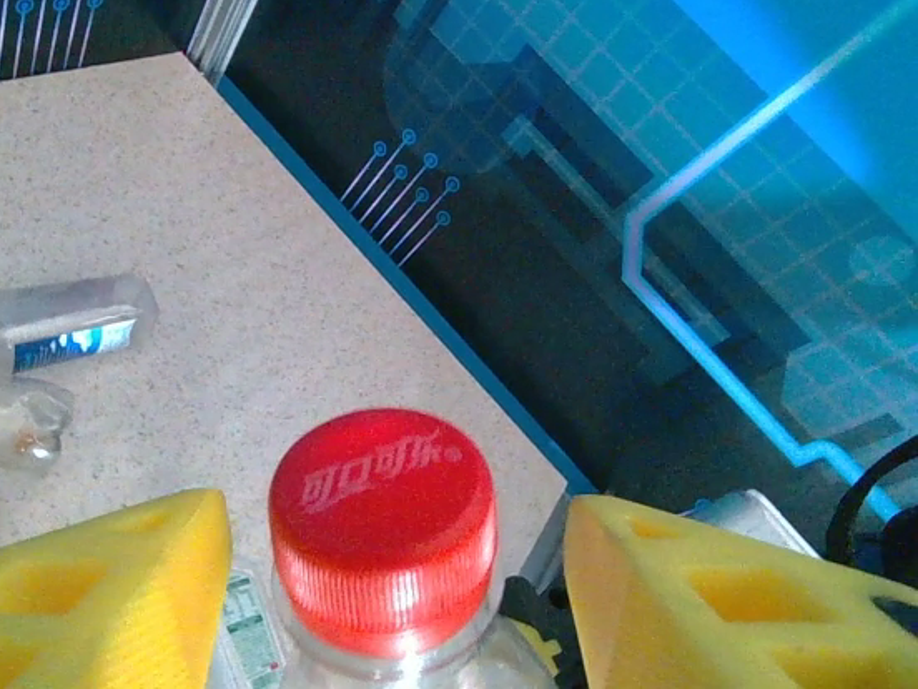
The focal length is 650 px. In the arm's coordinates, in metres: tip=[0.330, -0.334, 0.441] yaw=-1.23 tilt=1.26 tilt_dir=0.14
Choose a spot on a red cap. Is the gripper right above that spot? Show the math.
Red cap: at (380, 505)
Where the gripper would land: (394, 526)
Offset right in the picture ≈ -0.011 m
Offset up in the picture ≈ -0.005 m (as if seen from straight overhead; perspective puts the point's pixel above the landing spot)
Picture right, in the arm's axes = (cos(yaw), sin(yaw)) = (cos(-1.23), sin(-1.23)) = (0.334, -0.942)
Picture up, in the arm's axes = (-sin(yaw), cos(yaw)) = (0.942, 0.334)
Move = offset right · picture right + offset up · picture up = -0.011 · (0.334, -0.942) + (-0.005) · (0.942, 0.334) = (-0.008, 0.009) m
Goal = tip + move = (0.330, -0.334) + (-0.008, 0.009) = (0.322, -0.325) m
Distance to move = √((-0.008)² + 0.009²) = 0.012 m
Lined up (within 0.02 m)? 0.012 < 0.02, so yes
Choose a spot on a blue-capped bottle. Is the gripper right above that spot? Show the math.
Blue-capped bottle: at (22, 330)
Where the gripper would land: (394, 526)
Offset right in the picture ≈ -0.086 m
Offset up in the picture ≈ 0.244 m
Picture right, in the arm's axes = (cos(yaw), sin(yaw)) = (cos(-1.23), sin(-1.23)) = (0.334, -0.942)
Picture up, in the arm's axes = (-sin(yaw), cos(yaw)) = (0.942, 0.334)
Move = offset right · picture right + offset up · picture up = -0.086 · (0.334, -0.942) + 0.244 · (0.942, 0.334) = (0.201, 0.163) m
Goal = tip + move = (0.330, -0.334) + (0.201, 0.163) = (0.531, -0.171) m
Distance to move = √(0.201² + 0.163²) = 0.259 m
Lined up (within 0.02 m)? 0.259 ≥ 0.02, so no
